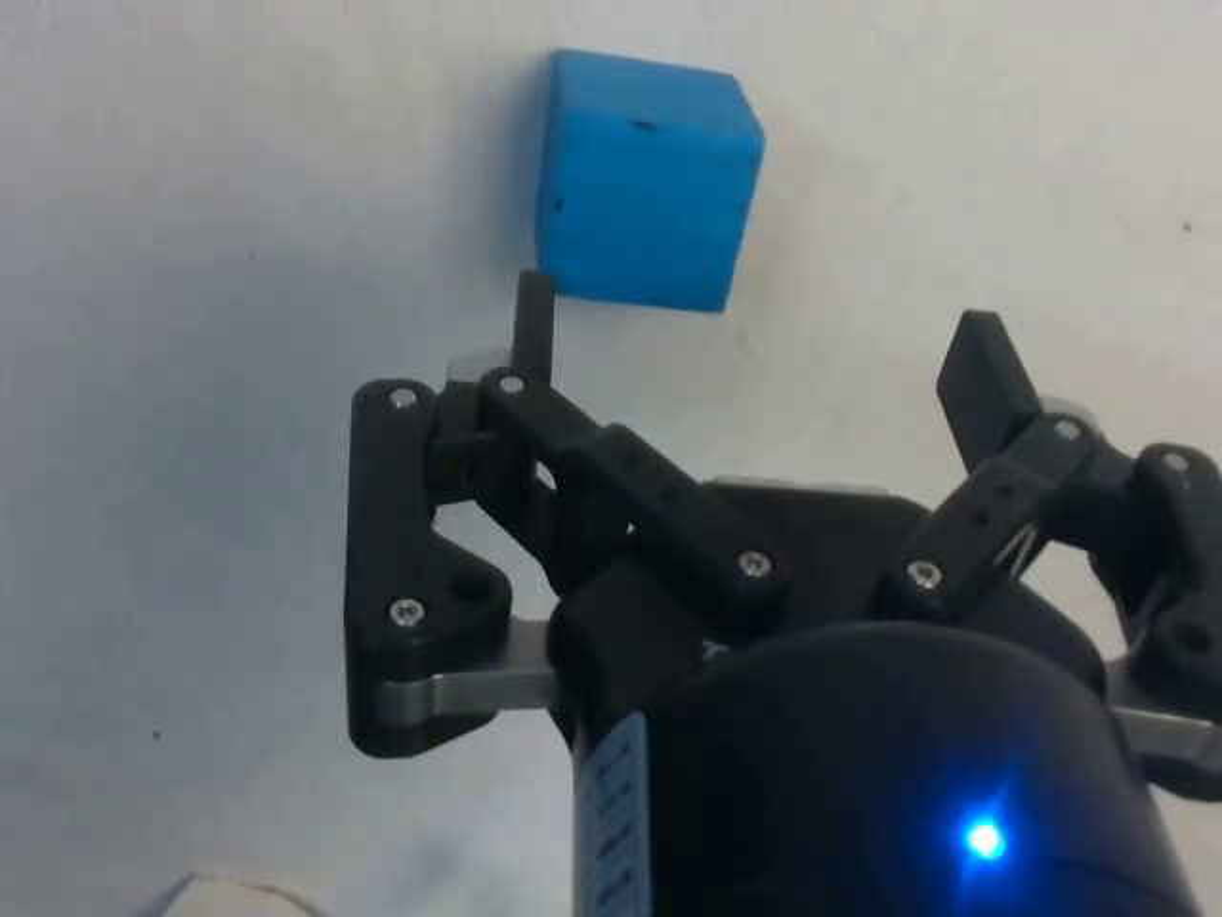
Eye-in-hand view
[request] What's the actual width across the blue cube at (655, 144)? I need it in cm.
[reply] 5.3 cm.
